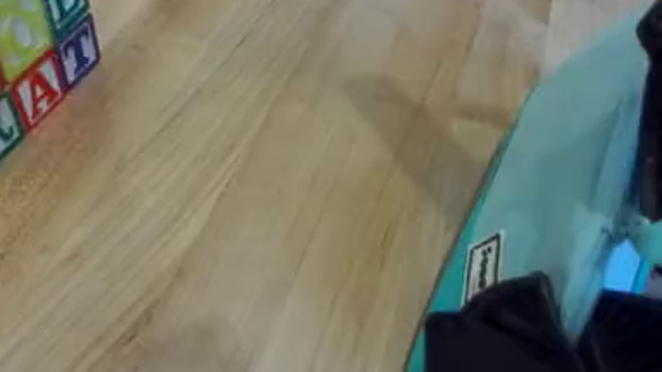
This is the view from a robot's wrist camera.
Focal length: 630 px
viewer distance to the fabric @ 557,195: 19.3 cm.
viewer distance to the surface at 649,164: 16.3 cm.
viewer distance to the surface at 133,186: 29.2 cm.
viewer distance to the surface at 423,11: 40.9 cm.
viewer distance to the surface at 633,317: 16.3 cm.
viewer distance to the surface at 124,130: 31.4 cm.
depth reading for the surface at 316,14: 39.1 cm.
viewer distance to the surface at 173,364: 24.0 cm.
